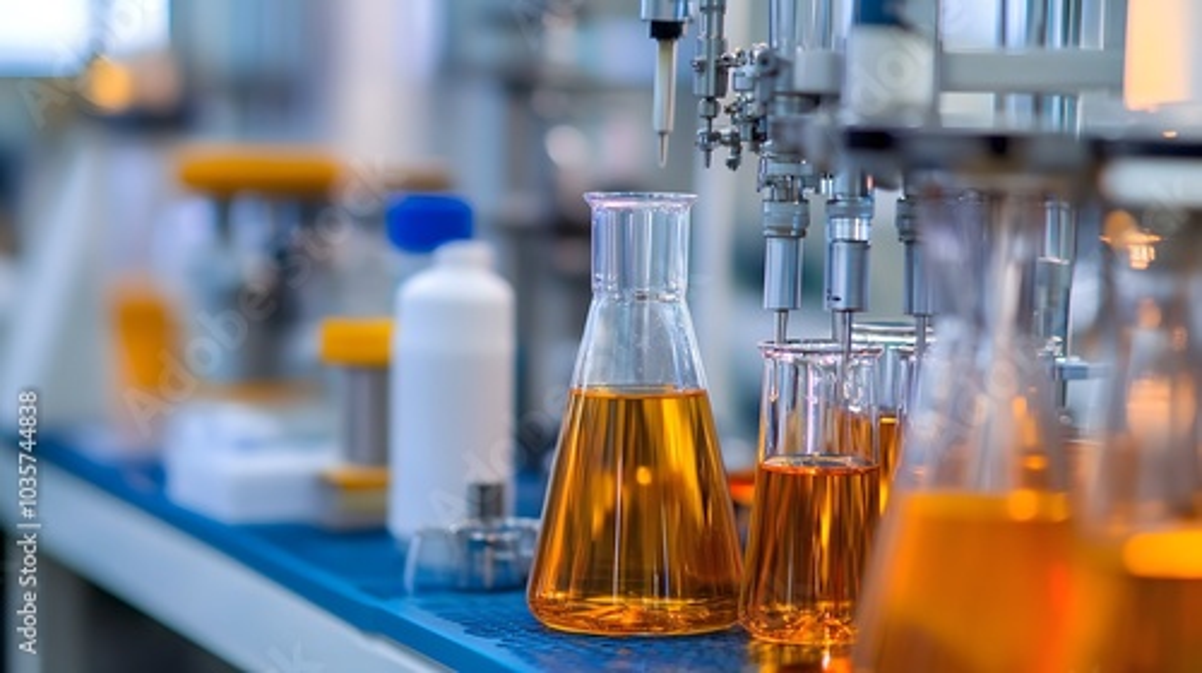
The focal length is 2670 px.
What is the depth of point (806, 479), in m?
1.12
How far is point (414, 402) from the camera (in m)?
1.37
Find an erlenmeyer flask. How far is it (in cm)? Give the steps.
Position in the image: (635, 448)
Opposite edges: (635, 630), (640, 198)
Apparent size = sqrt((640 - 635)^2 + (630 - 198)^2) = 432 px
True size: about 18.8 cm
Distance = focal length * true size / apparent size = 2670 * 18.8 / 432 = 116.2 cm
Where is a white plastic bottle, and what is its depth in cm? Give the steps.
Position in the image: (450, 388)
Opposite edges: (433, 525), (467, 241)
Apparent size = sqrt((467 - 433)^2 + (525 - 241)^2) = 286 px
True size: about 14.6 cm
Distance = focal length * true size / apparent size = 2670 * 14.6 / 286 = 136.3 cm
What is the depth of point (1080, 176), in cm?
98.7
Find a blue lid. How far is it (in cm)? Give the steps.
Position in the image: (426, 222)
Opposite edges: (388, 224), (469, 217)
Apparent size = sqrt((469 - 388)^2 + (224 - 217)^2) = 81 px
True size: about 4.4 cm
Distance = focal length * true size / apparent size = 2670 * 4.4 / 81 = 145.0 cm
